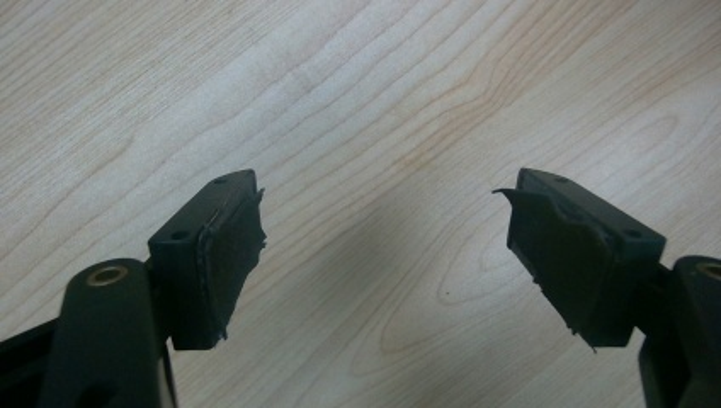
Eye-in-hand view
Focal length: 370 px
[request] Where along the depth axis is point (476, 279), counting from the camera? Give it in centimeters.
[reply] Approximately 14.7 centimeters.
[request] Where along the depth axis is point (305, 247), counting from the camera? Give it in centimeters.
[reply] Approximately 14.7 centimeters.
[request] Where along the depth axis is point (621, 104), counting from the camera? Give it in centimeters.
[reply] Approximately 15.3 centimeters.
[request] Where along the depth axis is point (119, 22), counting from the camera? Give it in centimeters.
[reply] Approximately 15.3 centimeters.
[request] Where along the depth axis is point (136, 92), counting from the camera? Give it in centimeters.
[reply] Approximately 15.1 centimeters.
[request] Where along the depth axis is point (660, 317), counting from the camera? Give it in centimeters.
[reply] Approximately 6.6 centimeters.
